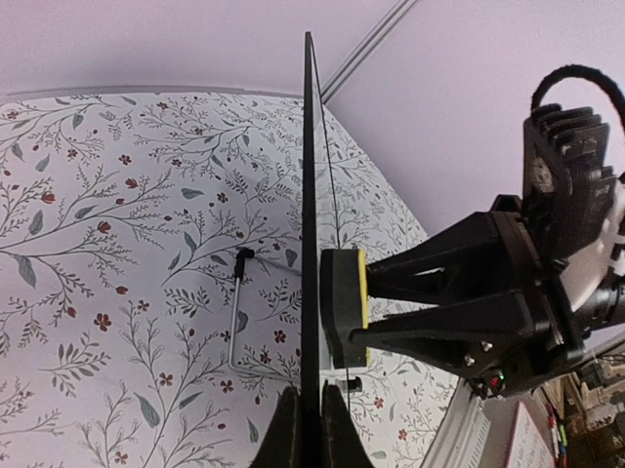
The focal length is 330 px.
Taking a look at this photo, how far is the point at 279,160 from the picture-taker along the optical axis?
57.6cm

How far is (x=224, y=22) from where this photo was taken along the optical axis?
47.9cm

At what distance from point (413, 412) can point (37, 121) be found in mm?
653

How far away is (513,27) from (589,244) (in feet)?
2.483

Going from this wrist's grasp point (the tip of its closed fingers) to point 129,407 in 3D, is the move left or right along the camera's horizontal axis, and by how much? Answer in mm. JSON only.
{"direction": "left", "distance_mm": 156}

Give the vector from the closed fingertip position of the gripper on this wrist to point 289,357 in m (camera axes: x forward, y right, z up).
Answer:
(0.271, -0.023, -0.096)

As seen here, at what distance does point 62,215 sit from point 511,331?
0.385 metres

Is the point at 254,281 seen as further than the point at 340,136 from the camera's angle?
No

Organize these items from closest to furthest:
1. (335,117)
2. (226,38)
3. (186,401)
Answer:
(186,401), (226,38), (335,117)

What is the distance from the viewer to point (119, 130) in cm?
39.2

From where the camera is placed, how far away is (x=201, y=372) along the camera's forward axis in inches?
11.49

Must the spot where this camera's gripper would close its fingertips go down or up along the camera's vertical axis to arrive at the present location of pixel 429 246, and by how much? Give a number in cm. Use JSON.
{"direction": "up", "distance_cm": 4.4}

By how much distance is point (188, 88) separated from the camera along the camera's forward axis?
541 mm

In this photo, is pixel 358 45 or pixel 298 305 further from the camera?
pixel 358 45

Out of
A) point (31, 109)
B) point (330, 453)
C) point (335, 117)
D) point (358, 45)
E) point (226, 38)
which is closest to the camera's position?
point (330, 453)

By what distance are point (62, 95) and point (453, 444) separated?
2.622 ft

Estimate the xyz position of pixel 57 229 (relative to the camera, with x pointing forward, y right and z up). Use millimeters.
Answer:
(272, -257, 0)

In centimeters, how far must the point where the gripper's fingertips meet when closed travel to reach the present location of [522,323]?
9.4

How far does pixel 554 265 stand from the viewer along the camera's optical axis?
129 mm

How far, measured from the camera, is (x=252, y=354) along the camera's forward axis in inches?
13.32

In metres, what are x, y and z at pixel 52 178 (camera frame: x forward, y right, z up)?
(0.293, -0.288, 0.057)

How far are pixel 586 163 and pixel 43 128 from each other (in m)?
0.490

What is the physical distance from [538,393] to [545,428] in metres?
0.111

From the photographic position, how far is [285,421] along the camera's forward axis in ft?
0.233

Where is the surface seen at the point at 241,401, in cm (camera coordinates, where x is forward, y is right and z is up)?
(29.8, -6.8, -17.2)

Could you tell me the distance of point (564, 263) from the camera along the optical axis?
124 millimetres

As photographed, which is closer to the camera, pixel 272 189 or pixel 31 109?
pixel 31 109
